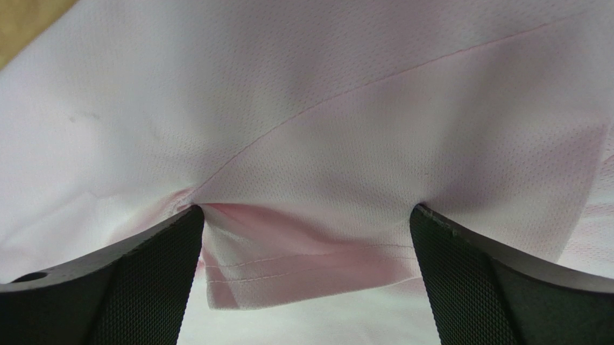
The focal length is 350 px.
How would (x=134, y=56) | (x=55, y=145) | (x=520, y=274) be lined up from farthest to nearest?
1. (x=55, y=145)
2. (x=134, y=56)
3. (x=520, y=274)

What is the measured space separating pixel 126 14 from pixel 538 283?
138 millimetres

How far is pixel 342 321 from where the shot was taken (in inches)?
8.00

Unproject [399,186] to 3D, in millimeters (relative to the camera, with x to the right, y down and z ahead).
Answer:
(37, 6, 137)

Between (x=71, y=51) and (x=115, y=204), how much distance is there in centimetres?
7.1

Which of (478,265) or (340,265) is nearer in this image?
(478,265)

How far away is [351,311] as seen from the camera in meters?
0.196

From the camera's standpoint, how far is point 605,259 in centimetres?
14.7

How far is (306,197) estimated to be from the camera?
0.141 metres

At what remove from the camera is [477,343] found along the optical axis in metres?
0.091

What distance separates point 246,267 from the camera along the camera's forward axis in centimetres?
16.4

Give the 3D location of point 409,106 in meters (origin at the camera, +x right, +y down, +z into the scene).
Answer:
(0.036, -0.023, 0.119)

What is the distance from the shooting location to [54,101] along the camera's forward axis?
14.1 cm

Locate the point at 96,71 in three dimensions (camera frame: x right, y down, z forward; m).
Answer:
(-0.079, -0.038, 0.130)

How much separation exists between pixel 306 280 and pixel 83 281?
106 mm

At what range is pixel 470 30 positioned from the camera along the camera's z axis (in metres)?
0.104

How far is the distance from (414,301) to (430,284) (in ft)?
0.204

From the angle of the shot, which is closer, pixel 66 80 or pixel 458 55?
pixel 458 55

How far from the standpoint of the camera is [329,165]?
134 mm

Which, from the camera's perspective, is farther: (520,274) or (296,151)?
(296,151)

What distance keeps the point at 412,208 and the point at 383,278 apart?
42 mm

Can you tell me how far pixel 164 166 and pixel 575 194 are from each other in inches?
6.40

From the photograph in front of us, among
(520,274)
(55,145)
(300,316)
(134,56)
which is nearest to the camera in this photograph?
(520,274)
